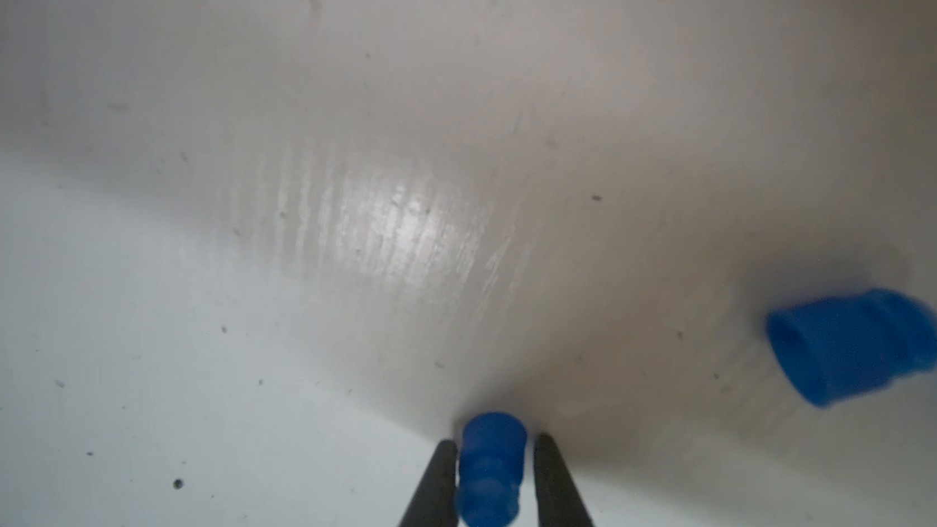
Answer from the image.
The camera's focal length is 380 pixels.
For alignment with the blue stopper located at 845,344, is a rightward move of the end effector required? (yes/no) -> yes
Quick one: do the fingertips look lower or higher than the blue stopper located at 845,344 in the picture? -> lower
